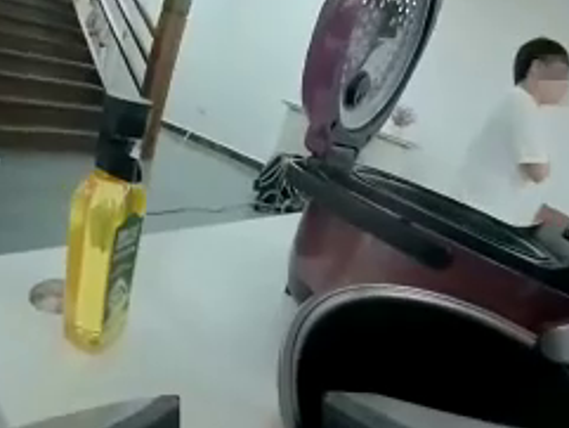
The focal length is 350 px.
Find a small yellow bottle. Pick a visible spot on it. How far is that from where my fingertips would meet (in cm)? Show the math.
Where the fingertips would meet: at (282, 388), depth: about 11.0 cm
Small yellow bottle: at (109, 199), depth: about 24.5 cm
Ahead = object depth - fingertip depth = 24.5 - 11.0 = 13.5 cm
Right of the fingertips: about -11.5 cm
Down from the fingertips: about -7.1 cm
Straight-line distance = sqrt(ahead^2 + right^2 + down^2) = sqrt(13.5^2 + (-11.5)^2 + (-7.1)^2) = 19.1 cm
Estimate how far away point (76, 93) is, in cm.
258.2
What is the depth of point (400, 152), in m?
2.493
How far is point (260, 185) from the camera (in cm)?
265.3
